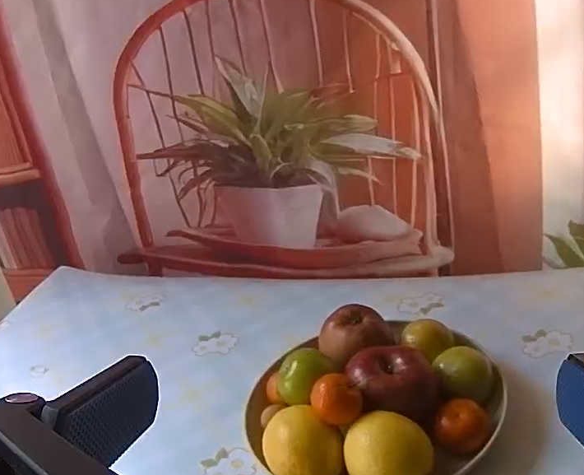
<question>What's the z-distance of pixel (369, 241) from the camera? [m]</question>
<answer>Approximately 0.738m.</answer>
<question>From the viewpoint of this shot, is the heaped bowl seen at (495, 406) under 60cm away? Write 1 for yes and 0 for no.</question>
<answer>1</answer>
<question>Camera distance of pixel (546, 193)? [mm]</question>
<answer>Approximately 663mm.</answer>
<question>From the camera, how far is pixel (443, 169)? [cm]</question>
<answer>Approximately 67.5cm.</answer>
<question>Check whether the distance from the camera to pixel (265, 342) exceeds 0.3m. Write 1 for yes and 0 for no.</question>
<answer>1</answer>
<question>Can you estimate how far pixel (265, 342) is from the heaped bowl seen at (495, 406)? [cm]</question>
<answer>Approximately 23.7cm.</answer>
